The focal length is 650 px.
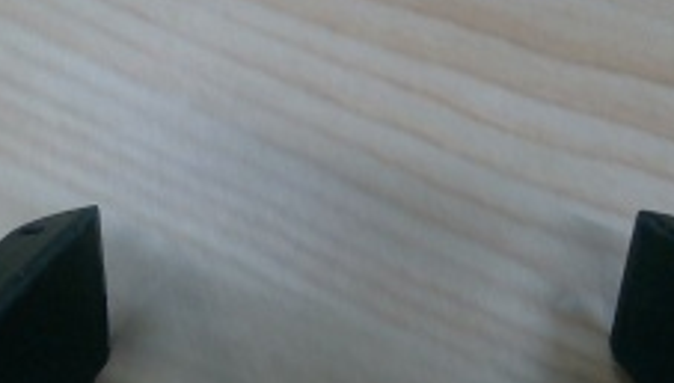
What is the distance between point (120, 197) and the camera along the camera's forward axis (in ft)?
0.366

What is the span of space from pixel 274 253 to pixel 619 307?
53mm

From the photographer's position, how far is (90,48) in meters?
0.128

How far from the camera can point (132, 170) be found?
114mm

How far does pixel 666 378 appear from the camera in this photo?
8.2 cm

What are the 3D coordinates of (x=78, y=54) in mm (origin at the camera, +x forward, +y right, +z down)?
(127, -52, -27)

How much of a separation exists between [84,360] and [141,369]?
0.014 meters

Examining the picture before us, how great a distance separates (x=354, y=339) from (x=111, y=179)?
0.052 metres

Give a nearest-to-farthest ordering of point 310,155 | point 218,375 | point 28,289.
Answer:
point 28,289 < point 218,375 < point 310,155

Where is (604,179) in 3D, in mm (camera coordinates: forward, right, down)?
(119, 47, -2)

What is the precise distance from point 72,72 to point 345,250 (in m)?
0.065

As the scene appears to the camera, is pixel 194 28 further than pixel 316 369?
Yes

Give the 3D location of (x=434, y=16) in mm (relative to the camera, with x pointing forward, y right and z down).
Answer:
(136, 20, -36)

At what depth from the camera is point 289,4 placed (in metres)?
0.136

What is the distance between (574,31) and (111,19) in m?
0.095

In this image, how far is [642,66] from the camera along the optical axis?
0.132 m

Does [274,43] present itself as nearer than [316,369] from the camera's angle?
No

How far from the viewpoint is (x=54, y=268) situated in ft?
0.242

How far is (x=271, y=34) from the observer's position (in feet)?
0.433

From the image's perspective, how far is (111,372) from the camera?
0.316 feet

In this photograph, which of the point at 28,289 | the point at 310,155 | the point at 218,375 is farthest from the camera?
the point at 310,155

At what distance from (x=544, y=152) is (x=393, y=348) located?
0.155ft

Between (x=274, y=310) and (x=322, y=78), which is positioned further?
(x=322, y=78)
